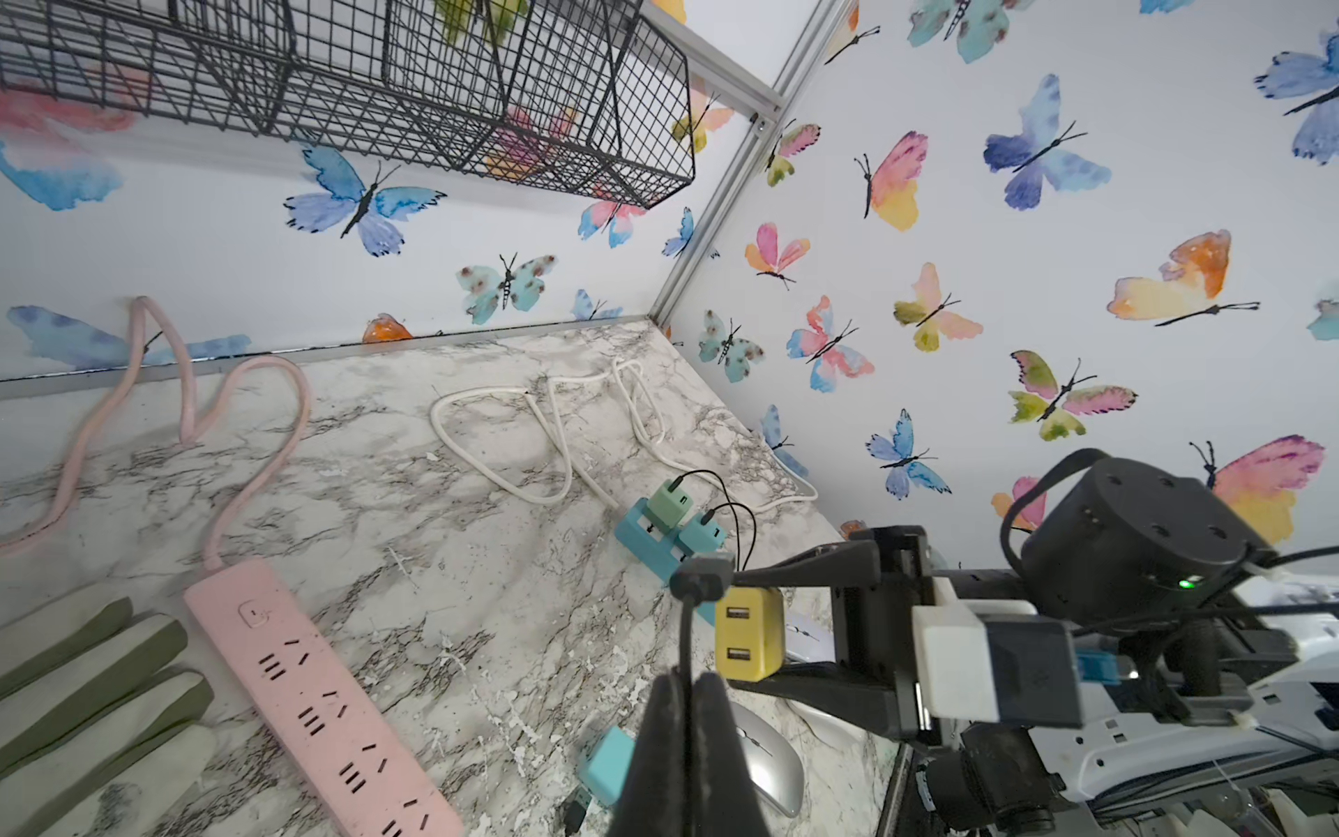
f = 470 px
width across the yellow charger block	3.4 cm
shallower of the yellow charger block and the blue power strip	the yellow charger block
